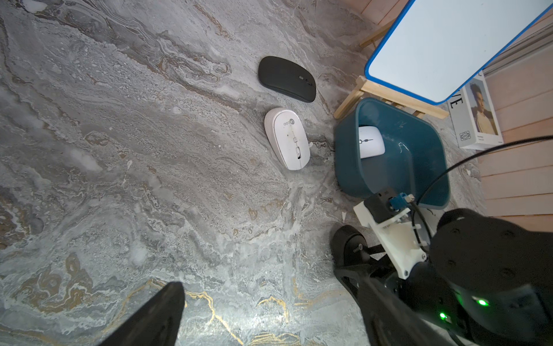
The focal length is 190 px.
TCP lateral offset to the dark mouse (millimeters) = 19 right
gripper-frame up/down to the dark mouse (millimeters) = 81 up
